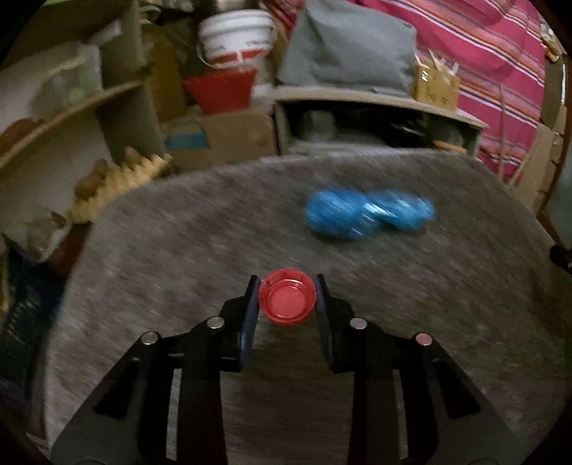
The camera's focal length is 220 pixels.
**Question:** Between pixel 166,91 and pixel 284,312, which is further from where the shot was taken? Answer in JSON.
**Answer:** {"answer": "pixel 166,91"}

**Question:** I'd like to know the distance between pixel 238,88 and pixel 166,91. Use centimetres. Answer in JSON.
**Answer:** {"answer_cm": 27.7}

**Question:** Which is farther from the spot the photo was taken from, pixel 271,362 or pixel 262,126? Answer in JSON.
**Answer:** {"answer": "pixel 262,126"}

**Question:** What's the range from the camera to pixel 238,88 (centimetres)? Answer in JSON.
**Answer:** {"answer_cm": 54.7}

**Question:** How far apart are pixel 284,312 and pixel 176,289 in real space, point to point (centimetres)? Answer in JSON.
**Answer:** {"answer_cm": 12.1}

